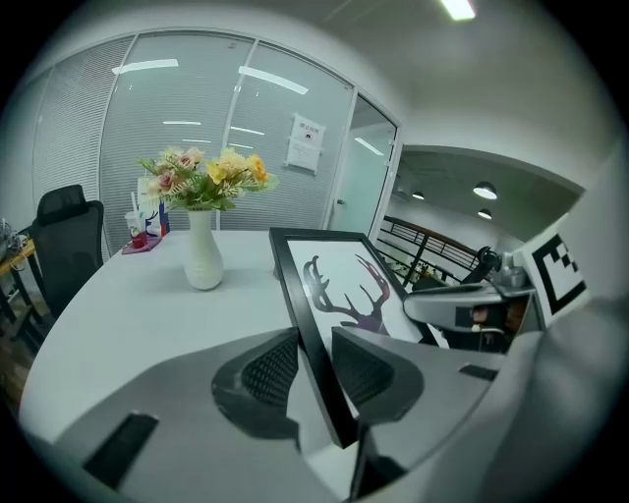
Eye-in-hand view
1. Need to know if the surface at column 208, row 153 is further from the camera than the surface at column 338, row 162.
no
2. How far is the surface at column 418, row 185 from where the picture was taken, in meters? A rough figure will do. Digits only.
4.13
3. What's the range from the camera to the surface at column 375, row 272, in meters? A rough figure will do. Digits only.
0.16
4. Which sits in front relative to the camera, the surface at column 312, row 314 or the surface at column 362, row 201?
surface at column 312, row 314
5. Estimate the distance between the camera and the surface at column 193, row 305. In meters, please. A rough figure will do. Digits only.
0.28
6. Please estimate how far the surface at column 312, row 314 lies from the surface at column 193, row 305. In meters, please. A rough figure will do. Digits only.
0.32
7. need distance the surface at column 375, row 272 to the surface at column 208, row 153
In meters, please. A rough figure will do. Digits only.
1.37
